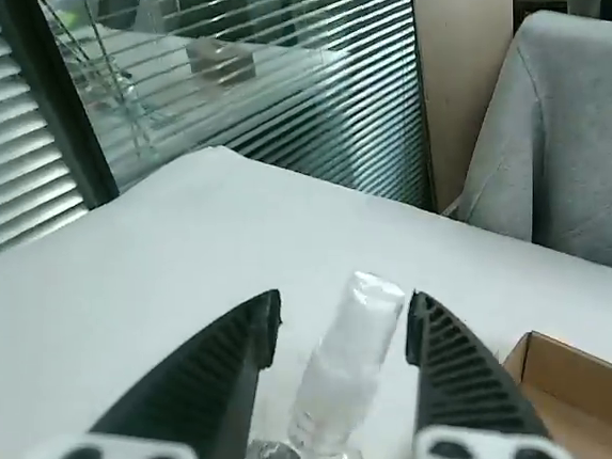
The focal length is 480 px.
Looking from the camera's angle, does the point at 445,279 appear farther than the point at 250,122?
No

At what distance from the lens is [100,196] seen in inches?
26.65

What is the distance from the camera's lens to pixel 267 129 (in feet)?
3.02

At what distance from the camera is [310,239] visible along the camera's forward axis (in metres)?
0.54

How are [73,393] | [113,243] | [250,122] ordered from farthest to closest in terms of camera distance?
1. [250,122]
2. [113,243]
3. [73,393]

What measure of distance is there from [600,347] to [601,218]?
14.3 centimetres

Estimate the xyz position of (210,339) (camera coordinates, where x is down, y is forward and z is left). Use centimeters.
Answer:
(2.5, 10.8, 2.1)

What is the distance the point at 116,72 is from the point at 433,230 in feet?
1.57

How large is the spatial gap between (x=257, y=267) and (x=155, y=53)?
39.2cm

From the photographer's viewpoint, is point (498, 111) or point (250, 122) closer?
point (498, 111)

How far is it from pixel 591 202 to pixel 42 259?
0.60 meters

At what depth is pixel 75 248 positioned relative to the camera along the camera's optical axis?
1.910 feet

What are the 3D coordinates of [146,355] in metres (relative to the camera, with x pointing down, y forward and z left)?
(0.113, 0.435, 0.141)

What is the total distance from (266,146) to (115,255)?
1.447 feet

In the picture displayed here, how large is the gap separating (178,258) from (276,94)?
0.48 metres

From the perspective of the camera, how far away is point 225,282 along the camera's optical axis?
19.59 inches

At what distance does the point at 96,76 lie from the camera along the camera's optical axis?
0.65 m

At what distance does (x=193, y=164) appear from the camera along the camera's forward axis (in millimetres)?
709

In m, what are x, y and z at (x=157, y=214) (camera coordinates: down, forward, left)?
(-0.020, 0.617, 0.188)

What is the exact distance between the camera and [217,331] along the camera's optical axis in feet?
0.37

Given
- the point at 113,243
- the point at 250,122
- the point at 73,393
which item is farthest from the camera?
the point at 250,122

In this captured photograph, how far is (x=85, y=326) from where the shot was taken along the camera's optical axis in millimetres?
475
